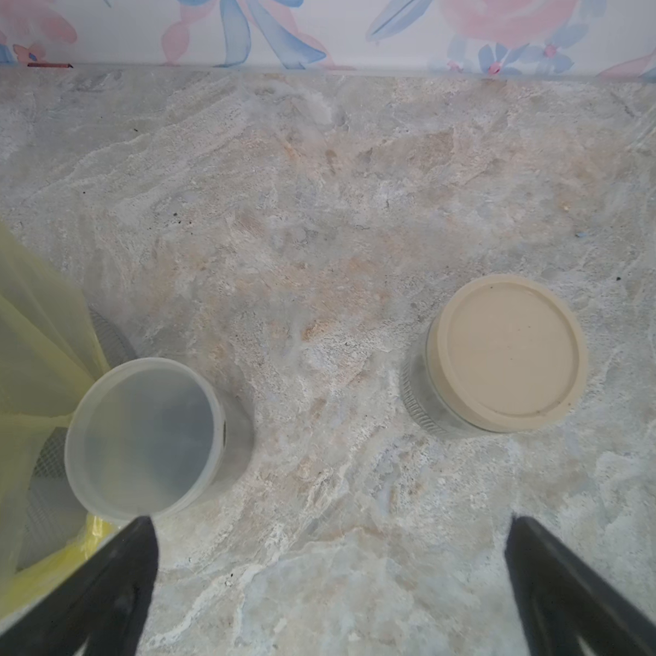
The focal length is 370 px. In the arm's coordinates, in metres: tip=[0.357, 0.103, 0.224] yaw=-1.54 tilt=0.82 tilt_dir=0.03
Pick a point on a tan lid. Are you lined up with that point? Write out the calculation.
Tan lid: at (507, 358)
Where the gripper would land if lowered straight down: (342, 494)
Offset right in the image: about 0.088 m
Offset up in the image: about 0.069 m
Image right, in the arm's axes = (cos(yaw), sin(yaw)) = (cos(-1.54), sin(-1.54)) = (0.031, -1.000)
Image up, in the arm's axes = (-sin(yaw), cos(yaw)) = (1.000, 0.031)
Move = offset right * image right + offset up * image up = 0.088 * (0.031, -1.000) + 0.069 * (1.000, 0.031) = (0.072, -0.086) m
Goal = tip + move = (0.357, 0.103) + (0.072, -0.086) = (0.429, 0.017) m
Length of the move = sqrt(0.072^2 + (-0.086)^2) = 0.112 m
Lined up (within 0.02 m)? 0.112 >= 0.02, so no
